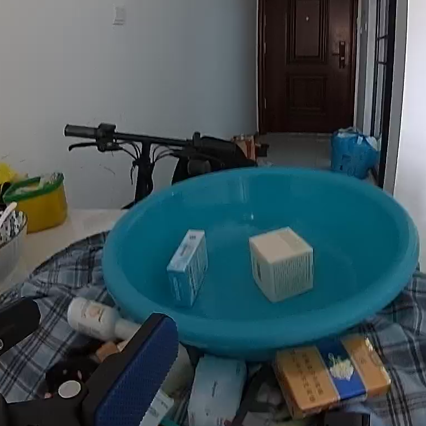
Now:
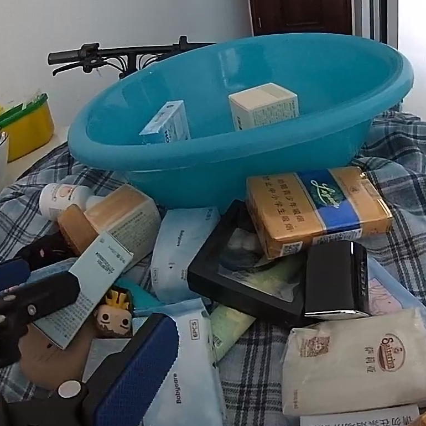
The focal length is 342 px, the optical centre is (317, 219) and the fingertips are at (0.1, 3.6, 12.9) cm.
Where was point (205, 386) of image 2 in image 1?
out of view
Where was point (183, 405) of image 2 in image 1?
out of view
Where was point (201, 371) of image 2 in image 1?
out of view
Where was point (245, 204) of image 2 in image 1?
[274, 370]
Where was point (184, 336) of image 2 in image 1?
out of view
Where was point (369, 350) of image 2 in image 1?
out of view
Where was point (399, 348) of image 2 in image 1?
out of view
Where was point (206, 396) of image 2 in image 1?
out of view
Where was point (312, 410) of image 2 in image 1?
out of view
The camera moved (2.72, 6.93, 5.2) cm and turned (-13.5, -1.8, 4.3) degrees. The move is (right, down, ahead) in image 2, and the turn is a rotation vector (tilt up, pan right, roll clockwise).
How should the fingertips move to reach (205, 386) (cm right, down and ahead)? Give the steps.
Same point in image 1: out of view, so can't triangulate
Estimated depth ~ 13.9 cm
Right of the camera ~ -5.2 cm
Down from the camera ~ 7.8 cm
From the fingertips = (right, down, depth) - fingertips = (-5.2, 7.8, 13.9) - (0.1, 3.6, 12.9) = (-5.3, 4.2, 1.0) cm
Is that point where the fingertips would close? no
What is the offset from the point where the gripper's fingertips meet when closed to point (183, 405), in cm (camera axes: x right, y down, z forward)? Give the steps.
Same point in image 1: out of view, so can't triangulate
Estimated depth ~ 13.4 cm
Right of the camera ~ -6.3 cm
Down from the camera ~ 8.8 cm
From the fingertips = (right, down, depth) - fingertips = (-6.3, 8.8, 13.4) - (0.1, 3.6, 12.9) = (-6.4, 5.2, 0.5) cm
Is that point where the fingertips would close? no
